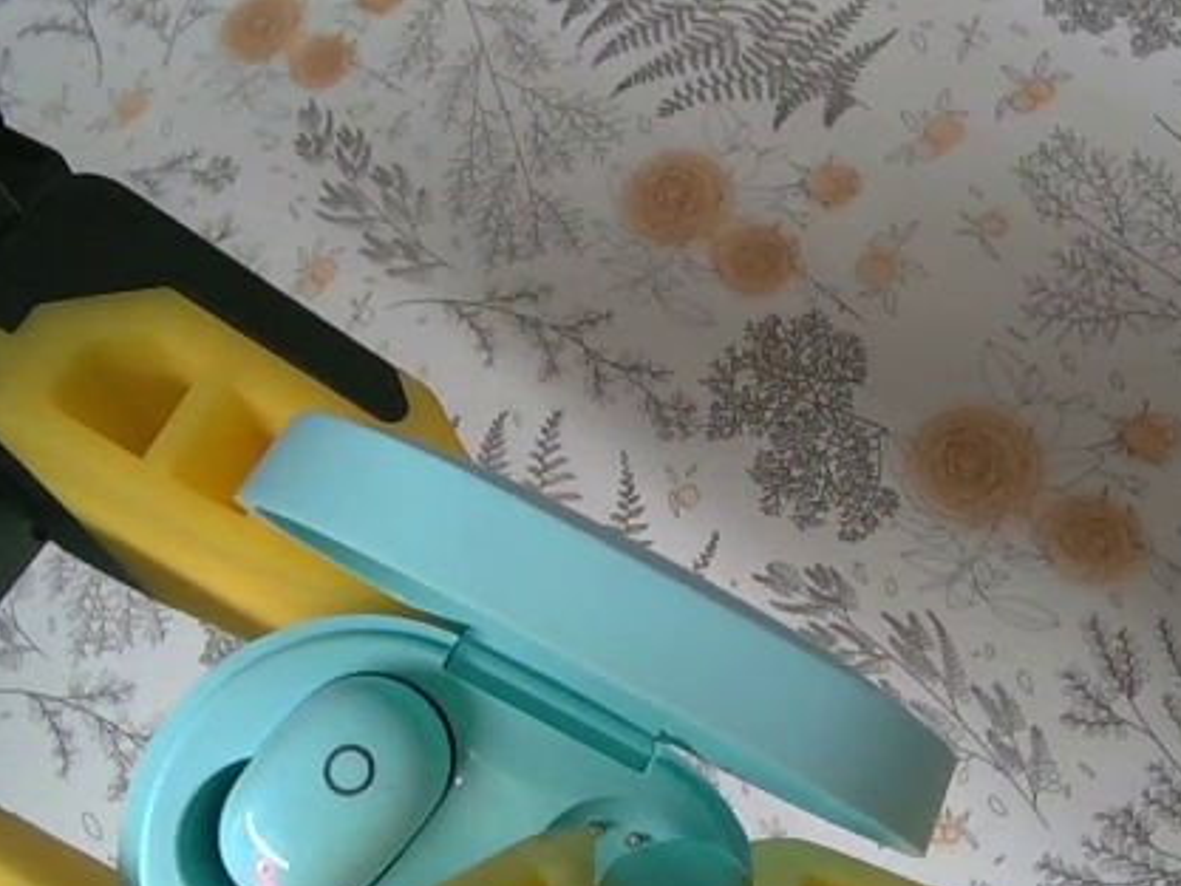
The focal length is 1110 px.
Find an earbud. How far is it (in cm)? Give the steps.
Location: (346, 782)
Opposite edges: (267, 739), (403, 850)
Span in pixels = √((403 − 267)² + (850 − 739)²) = 176 px
True span ≈ 1.5 cm
Depth = focal length × true span / span in pixels = 1110 × 1.5 / 176 = 9.5 cm
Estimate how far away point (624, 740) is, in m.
0.100
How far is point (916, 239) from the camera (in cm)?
38.3
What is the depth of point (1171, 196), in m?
0.370
